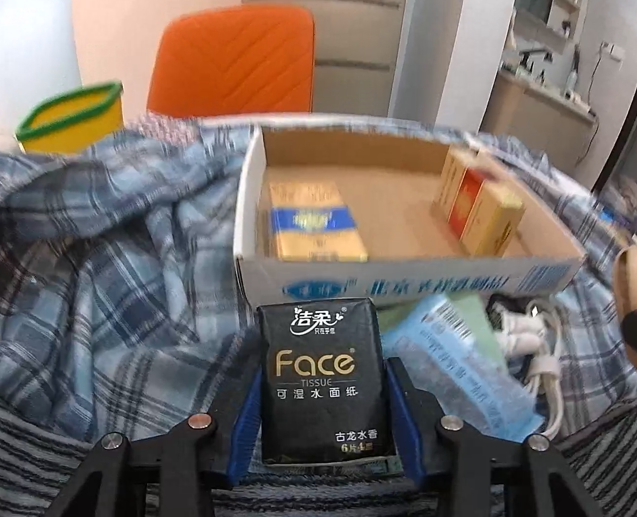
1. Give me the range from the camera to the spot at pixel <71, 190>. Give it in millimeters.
148 mm
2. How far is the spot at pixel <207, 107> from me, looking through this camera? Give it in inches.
21.7 in
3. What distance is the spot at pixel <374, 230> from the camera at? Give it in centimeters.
22.6 cm
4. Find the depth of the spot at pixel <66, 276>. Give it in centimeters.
15.8 cm
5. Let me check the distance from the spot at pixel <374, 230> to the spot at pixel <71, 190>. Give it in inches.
8.6 in
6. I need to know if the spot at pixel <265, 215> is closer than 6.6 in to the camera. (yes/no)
no
